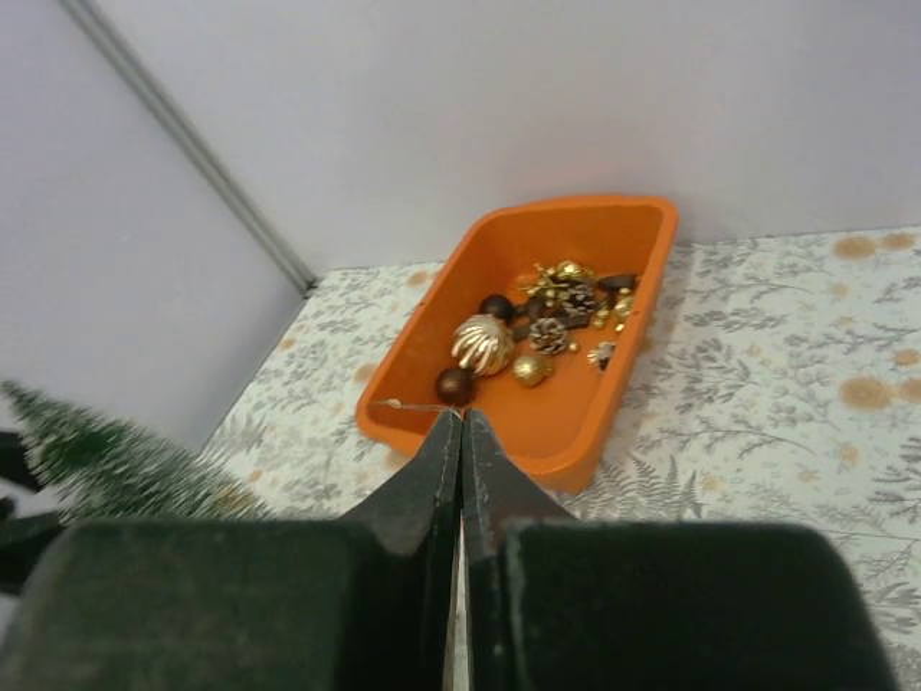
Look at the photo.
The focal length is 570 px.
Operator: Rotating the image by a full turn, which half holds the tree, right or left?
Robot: left
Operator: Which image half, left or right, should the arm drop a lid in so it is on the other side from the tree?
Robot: right
